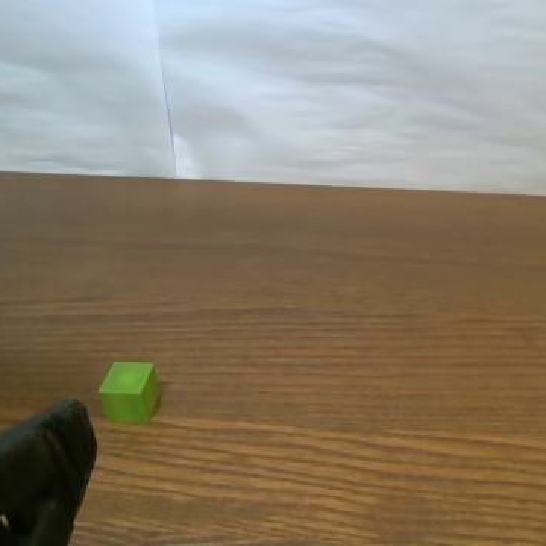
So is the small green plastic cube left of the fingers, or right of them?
Left.
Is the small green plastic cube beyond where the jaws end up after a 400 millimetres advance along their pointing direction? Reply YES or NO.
NO.
